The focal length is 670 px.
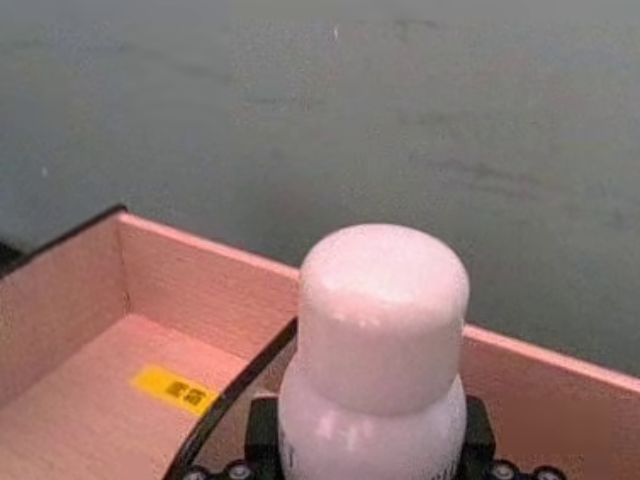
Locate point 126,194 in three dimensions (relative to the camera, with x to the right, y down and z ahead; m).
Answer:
(-0.124, -0.030, 0.431)

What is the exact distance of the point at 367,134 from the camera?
310 mm

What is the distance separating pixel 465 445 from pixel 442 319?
4.1 centimetres

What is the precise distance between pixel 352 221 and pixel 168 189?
12.9cm

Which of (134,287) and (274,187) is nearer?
(134,287)

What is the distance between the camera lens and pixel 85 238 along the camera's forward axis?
0.938 ft

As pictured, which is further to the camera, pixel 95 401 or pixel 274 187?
pixel 274 187

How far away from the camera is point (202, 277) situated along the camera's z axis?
0.944ft

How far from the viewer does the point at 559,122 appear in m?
0.26

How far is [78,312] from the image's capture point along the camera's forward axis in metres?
0.30

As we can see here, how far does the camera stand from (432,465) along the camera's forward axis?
0.14 metres

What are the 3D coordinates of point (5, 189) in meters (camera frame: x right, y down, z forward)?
(-0.240, -0.039, 0.512)

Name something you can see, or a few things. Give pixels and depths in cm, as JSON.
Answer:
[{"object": "facial cleanser", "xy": [374, 379], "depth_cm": 12.5}]

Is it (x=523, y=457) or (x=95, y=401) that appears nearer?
(x=523, y=457)

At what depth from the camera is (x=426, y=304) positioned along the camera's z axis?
12.0cm

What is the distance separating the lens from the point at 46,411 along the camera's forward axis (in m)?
0.27

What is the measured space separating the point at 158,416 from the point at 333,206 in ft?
0.44

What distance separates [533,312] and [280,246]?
0.465ft
